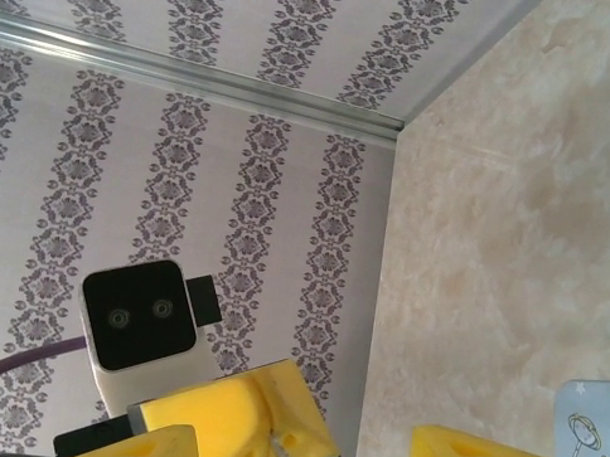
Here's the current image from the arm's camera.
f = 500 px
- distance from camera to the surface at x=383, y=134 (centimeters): 84.7
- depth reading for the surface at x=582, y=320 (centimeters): 35.0
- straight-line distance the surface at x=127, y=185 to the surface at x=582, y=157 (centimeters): 60.5
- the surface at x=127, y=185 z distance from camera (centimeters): 75.2
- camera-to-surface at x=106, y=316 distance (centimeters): 19.8
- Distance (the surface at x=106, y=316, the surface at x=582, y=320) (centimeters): 31.9
